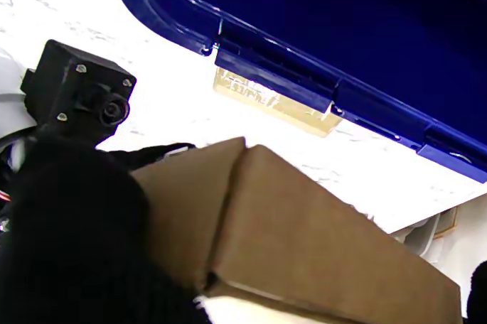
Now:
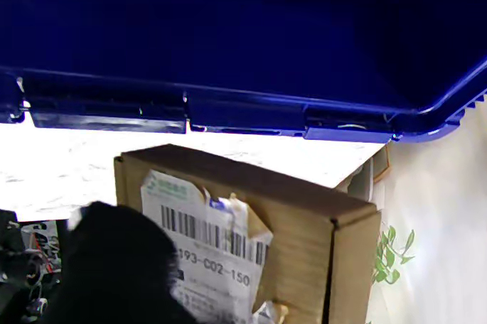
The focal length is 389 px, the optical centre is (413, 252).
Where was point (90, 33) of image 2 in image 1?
[289, 9]
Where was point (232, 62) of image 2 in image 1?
[385, 69]
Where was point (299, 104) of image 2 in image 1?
[424, 121]
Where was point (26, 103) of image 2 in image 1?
[218, 43]
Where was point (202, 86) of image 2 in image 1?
[355, 78]
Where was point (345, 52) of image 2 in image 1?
[475, 94]
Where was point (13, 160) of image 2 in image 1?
[145, 113]
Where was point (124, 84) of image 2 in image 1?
[298, 55]
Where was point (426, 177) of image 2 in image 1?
[486, 246]
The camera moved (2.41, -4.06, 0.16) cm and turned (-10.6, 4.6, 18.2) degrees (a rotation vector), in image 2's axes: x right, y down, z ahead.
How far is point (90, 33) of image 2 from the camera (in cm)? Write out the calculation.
Same point in image 1: (289, 9)
Lens distortion: too large to triangulate
Depth ≈ 19.6 cm
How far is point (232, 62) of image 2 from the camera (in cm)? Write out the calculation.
Same point in image 1: (385, 69)
Lens distortion: small
Without the rotation = (385, 69) rotated by (10.6, -4.6, -18.2) degrees = (273, -5)
Disparity in y = -5 - 62 = -67 px
Pixels from centre = -5 - 252 = -257 px
Depth = (focal length × move down - pixels from centre × move ahead) / disparity = (389 × (-4.06) - (-257) × 0.16) / (-67) = (-1579.34 - (-41.12)) / (-67) = -1538.22 / (-67) = 23.0 cm
